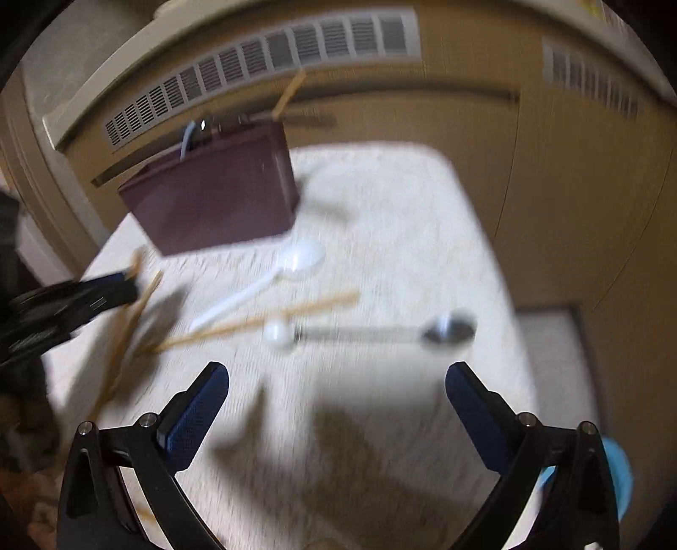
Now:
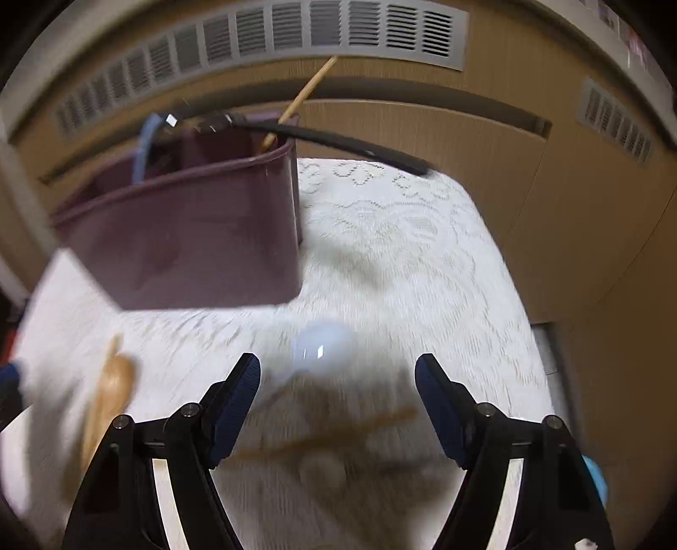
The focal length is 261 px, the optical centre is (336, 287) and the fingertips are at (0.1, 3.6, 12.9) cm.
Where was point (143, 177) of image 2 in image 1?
[182, 157]
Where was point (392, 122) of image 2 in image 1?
[373, 113]
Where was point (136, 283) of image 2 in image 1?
[176, 233]
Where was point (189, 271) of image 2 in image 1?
[213, 221]
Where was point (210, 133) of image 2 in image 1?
[229, 130]
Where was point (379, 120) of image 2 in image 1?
[362, 113]
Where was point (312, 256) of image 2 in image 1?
[304, 207]
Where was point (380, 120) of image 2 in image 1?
[363, 113]
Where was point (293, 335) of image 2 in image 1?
[279, 251]
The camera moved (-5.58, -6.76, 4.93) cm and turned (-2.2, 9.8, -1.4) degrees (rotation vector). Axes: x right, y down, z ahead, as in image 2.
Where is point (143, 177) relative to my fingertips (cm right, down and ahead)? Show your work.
Match in image 1: (182, 157)
Lens distortion: too large to triangulate
Depth by eye: about 14.0 cm
Right of the camera: about -14.2 cm
Down from the camera: about -8.1 cm
From the fingertips = (right, down, depth) - fingertips = (-14.2, -8.1, 14.0) - (0.1, 3.6, 12.9) = (-14.3, -11.7, 1.1) cm
Would closing now pinch that exact spot? no
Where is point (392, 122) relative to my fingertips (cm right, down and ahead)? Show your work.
Match in image 1: (373, 113)
Lens distortion: large, but it mostly cancels out here
With the camera's turn undone = (373, 113) rotated by (2.2, -9.8, 1.4) degrees = (333, 101)
Shift in x = 333 - 392 = -59 px
Pixels from centre = 333 - 336 = -3 px
Depth = (focal length * move right - pixels from centre * move ahead) / shift = (261 * (-5.58) - (-3) * 4.93) / (-59) = (-1456.38 - (-14.79)) / (-59) = -1441.59 / (-59) = 24.4 cm
Right of the camera: about 6.1 cm
Down from the camera: about -18.3 cm
From the fingertips = (right, down, depth) - fingertips = (6.1, -18.3, 24.4) - (0.1, 3.6, 12.9) = (6.0, -21.9, 11.5) cm
Would closing now pinch that exact spot? no
